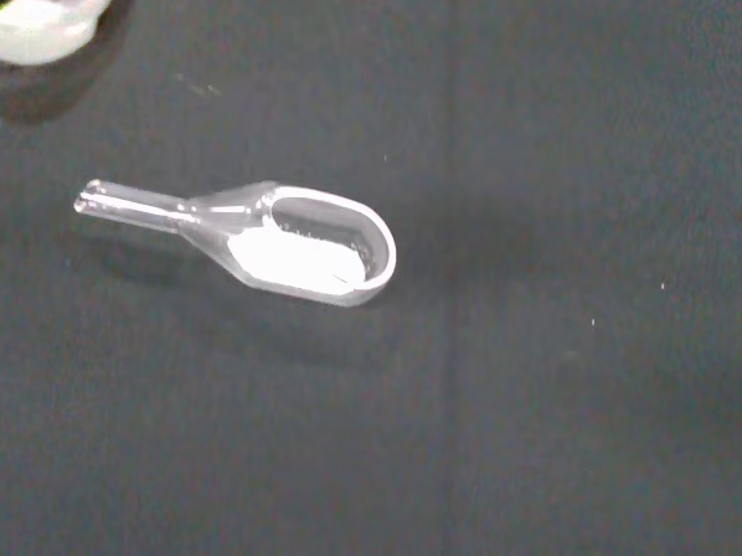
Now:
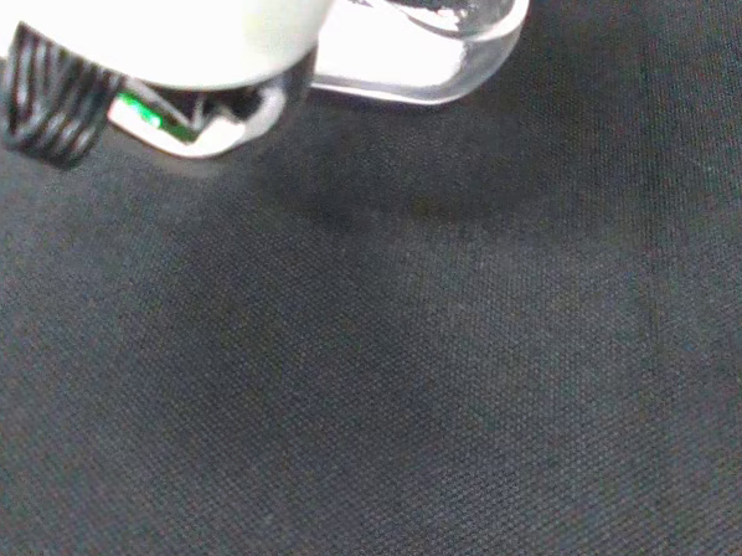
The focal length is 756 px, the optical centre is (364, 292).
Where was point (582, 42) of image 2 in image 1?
[430, 265]
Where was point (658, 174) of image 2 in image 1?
[464, 344]
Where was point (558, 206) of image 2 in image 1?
[417, 362]
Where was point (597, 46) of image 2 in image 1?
[438, 267]
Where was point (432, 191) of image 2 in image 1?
[356, 353]
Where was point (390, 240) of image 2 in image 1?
[336, 380]
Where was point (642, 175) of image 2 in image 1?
[457, 345]
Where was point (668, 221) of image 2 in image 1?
[468, 370]
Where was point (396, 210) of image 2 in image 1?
[338, 364]
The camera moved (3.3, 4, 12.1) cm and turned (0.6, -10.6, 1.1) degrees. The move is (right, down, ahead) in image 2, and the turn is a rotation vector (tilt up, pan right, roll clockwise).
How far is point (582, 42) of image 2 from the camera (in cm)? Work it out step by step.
In image 1: (430, 265)
Lens distortion: small
With the camera's turn undone = (430, 265) rotated by (-0.6, 10.6, -1.1) degrees = (574, 269)
Shift in y = 269 − 42 = 227 px
Pixels from centre = 269 − 292 = -23 px
Depth = (focal length × move down − pixels from centre × move ahead) ÷ shift = (756 × 4 − (-23) × 12.1) ÷ 227 = (3024 − (-278.3)) ÷ 227 = 3302.3 ÷ 227 = 14.5 cm
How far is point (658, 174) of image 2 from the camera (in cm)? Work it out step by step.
In image 1: (464, 344)
Lens distortion: small
With the camera's turn undone = (464, 344) rotated by (-0.6, 10.6, -1.1) degrees = (613, 351)
Shift in y = 351 − 174 = 177 px
Pixels from centre = 351 − 292 = 59 px
Depth = (focal length × move down − pixels from centre × move ahead) ÷ shift = (756 × 4 − 59 × 12.1) ÷ 177 = (3024 − 713.9) ÷ 177 = 2310.1 ÷ 177 = 13.1 cm
